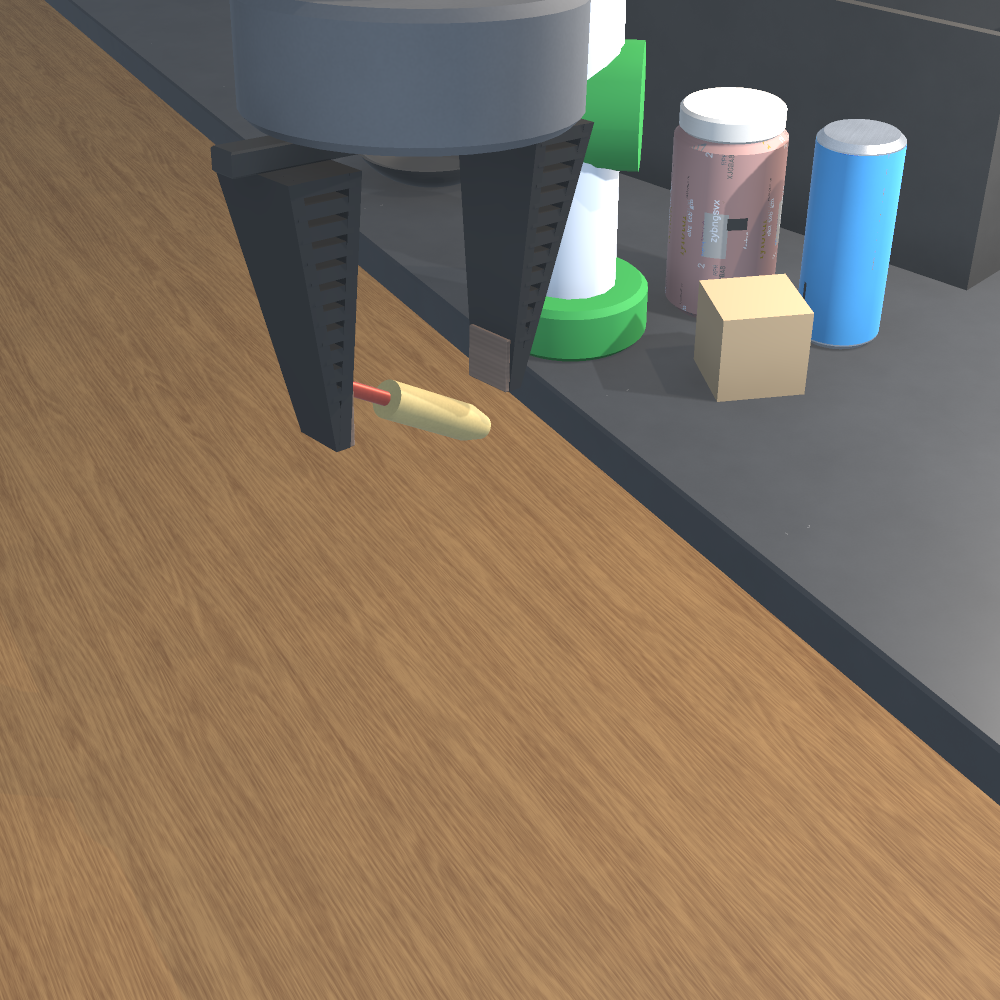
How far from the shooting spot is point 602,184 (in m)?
0.858

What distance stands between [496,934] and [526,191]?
1.042 meters

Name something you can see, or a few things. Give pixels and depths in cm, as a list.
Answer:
- can (850, 229): 85.9 cm
- cube (752, 337): 83.5 cm

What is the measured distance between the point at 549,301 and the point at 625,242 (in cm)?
17.9

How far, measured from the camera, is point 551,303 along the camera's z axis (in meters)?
0.890

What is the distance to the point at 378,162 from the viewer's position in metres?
1.158

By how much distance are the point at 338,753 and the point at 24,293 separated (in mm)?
1262

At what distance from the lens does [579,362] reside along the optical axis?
2.950ft

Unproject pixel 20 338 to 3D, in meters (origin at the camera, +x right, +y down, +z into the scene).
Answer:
(-0.759, -0.256, 2.266)

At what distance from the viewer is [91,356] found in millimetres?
2213

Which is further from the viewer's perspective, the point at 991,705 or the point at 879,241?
the point at 879,241

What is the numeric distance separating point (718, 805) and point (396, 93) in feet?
3.961

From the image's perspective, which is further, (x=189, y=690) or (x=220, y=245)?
(x=220, y=245)

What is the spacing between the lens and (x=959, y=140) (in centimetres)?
93.4

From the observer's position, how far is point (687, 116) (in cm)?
88.1

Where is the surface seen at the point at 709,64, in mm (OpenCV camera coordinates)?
(154, -320, 1052)

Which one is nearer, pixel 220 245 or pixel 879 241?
pixel 879 241

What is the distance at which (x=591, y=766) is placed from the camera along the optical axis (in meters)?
1.470
